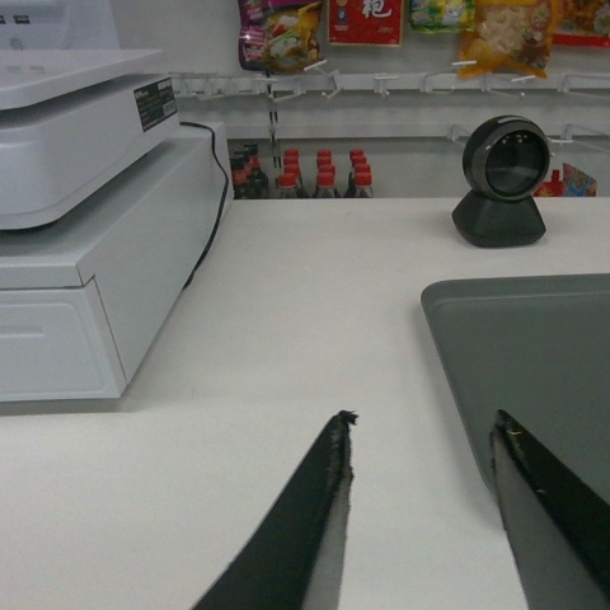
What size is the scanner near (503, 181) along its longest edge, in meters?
I'd guess 0.140m.
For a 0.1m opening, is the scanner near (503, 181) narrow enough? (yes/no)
yes
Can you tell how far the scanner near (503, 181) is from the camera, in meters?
The scanner near (503, 181) sits about 0.572m away.
